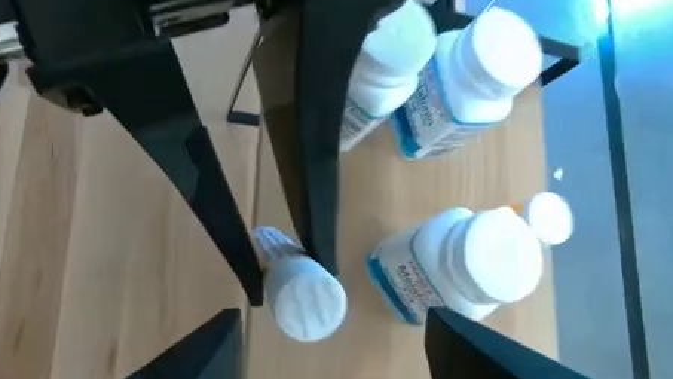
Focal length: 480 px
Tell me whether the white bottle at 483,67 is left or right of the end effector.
Right
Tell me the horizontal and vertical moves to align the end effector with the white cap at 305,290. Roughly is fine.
1 cm to the left and 1 cm up
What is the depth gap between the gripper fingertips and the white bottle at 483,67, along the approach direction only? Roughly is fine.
14 cm
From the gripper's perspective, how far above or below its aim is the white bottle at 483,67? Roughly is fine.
5 cm up
